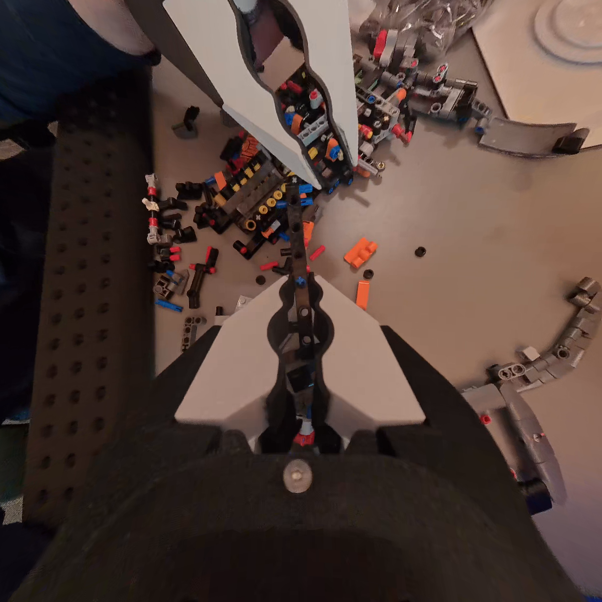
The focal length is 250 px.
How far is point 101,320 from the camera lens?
0.662ft

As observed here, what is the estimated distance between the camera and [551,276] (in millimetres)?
184

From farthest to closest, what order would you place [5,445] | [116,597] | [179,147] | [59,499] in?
[5,445] → [179,147] → [59,499] → [116,597]

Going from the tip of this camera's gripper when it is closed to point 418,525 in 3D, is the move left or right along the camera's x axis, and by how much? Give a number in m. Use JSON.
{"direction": "right", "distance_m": 0.020}

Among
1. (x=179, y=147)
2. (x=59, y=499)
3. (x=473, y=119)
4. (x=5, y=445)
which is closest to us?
(x=59, y=499)

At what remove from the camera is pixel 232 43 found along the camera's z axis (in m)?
0.114

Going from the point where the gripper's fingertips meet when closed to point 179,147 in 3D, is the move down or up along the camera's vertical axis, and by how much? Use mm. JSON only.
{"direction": "up", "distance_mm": 141}

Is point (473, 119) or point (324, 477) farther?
point (473, 119)

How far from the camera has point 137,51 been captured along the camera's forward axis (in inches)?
8.77

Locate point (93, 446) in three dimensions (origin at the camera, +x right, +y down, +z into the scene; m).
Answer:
(-0.148, 0.104, 0.180)

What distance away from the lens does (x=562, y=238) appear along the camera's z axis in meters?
0.188

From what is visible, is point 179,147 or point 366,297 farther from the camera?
point 179,147

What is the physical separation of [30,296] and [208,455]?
1.155 ft

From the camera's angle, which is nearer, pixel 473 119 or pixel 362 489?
pixel 362 489

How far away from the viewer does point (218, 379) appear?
0.240 ft

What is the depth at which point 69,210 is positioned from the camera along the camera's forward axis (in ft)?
0.762

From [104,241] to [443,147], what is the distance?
0.304 meters

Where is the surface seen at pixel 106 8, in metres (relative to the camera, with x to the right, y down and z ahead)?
(-0.143, -0.215, 0.185)

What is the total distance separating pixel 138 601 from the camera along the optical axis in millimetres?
36

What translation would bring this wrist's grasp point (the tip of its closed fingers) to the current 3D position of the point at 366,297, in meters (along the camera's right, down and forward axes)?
(0.050, 0.012, 0.040)

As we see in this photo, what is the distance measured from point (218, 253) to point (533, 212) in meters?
0.256

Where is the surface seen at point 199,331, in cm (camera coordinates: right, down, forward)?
(-8.5, 2.6, 21.2)

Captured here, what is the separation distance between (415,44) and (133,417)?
0.328 metres

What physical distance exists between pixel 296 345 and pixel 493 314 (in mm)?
147

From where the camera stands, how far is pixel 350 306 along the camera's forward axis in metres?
0.105

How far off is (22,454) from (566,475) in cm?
51.5

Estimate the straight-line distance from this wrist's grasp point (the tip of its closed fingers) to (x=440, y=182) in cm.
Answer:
15.5
